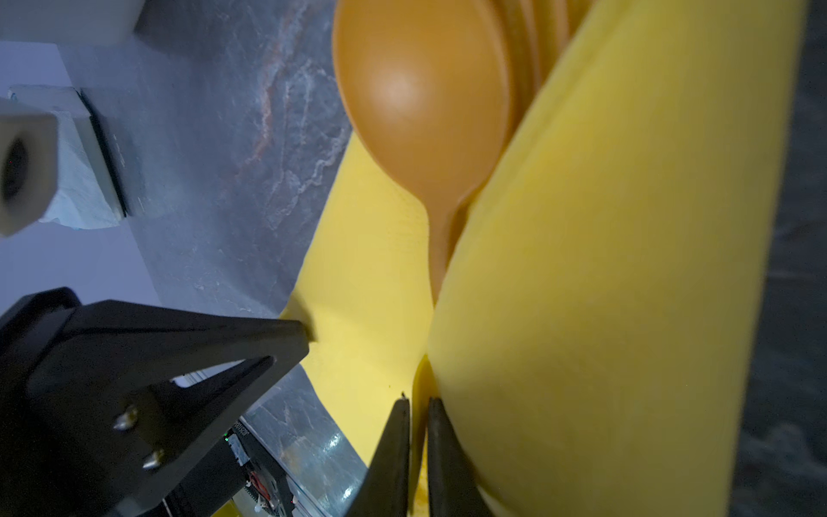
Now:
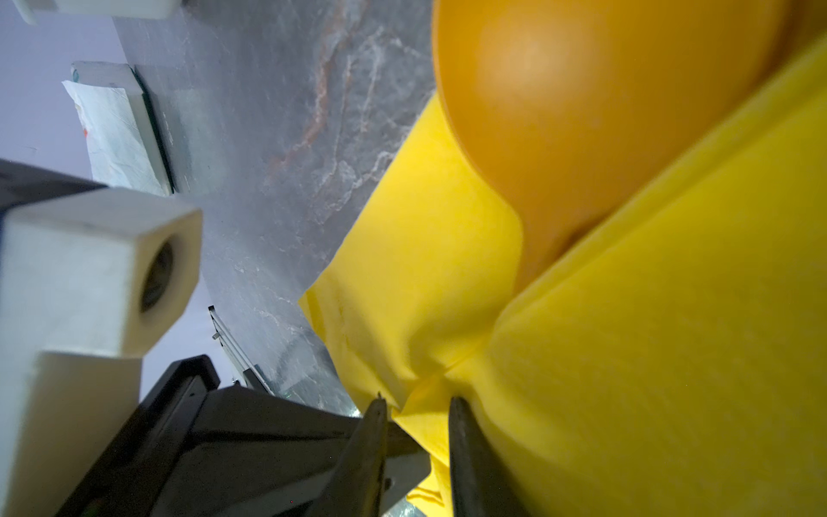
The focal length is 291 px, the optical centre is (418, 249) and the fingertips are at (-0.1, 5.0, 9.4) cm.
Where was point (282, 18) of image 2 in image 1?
[229, 50]
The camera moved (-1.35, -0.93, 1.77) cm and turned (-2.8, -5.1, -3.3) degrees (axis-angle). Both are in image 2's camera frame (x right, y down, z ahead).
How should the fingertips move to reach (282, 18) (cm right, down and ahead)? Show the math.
In image 1: (229, 50)
Lens distortion: small, but non-square pixels can throw off triangulation
Depth ≈ 10.4 cm
Right of the camera ≈ -4.9 cm
Down from the camera ≈ -7.7 cm
From the fingertips = (right, down, depth) − fingertips = (-4.9, -7.7, 10.4) − (-0.1, 5.0, 9.4) = (-4.8, -12.7, 1.0) cm
Between the fingers? no
